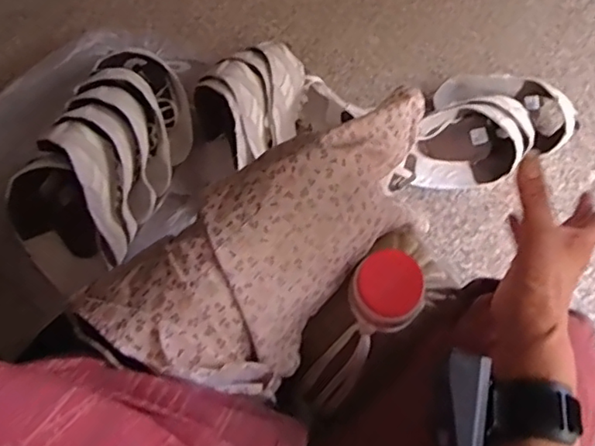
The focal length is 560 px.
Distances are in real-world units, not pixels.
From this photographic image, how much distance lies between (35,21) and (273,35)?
45.9 centimetres

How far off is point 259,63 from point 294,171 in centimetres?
48.8

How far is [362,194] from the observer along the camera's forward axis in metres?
0.50

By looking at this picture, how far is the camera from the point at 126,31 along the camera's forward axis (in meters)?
1.03

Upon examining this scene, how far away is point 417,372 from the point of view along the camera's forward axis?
1.721 feet

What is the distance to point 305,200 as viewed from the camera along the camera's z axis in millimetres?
477

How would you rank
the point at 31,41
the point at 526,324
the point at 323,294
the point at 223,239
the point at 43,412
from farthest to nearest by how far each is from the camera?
the point at 31,41 > the point at 323,294 > the point at 223,239 > the point at 526,324 > the point at 43,412

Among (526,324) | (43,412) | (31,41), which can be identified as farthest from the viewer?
(31,41)

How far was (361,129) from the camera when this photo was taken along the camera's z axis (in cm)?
51.8

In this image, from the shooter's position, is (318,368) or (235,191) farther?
(318,368)

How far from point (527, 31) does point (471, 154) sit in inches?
14.11

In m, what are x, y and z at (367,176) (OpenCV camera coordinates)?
(0.063, -0.043, 0.499)

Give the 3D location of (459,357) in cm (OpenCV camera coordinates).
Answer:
(10.8, 8.6, 38.1)

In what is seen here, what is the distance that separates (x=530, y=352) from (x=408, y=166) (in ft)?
1.75

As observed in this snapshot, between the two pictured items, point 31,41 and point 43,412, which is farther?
point 31,41

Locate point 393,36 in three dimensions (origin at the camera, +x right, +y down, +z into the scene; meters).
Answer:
(0.199, -0.387, 1.114)

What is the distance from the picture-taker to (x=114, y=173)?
872mm

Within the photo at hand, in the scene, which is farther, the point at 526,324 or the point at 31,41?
the point at 31,41

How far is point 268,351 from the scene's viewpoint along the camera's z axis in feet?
1.63

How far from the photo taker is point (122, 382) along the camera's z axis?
0.43 metres

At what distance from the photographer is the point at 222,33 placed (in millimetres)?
1106

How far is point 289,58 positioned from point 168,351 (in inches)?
25.18
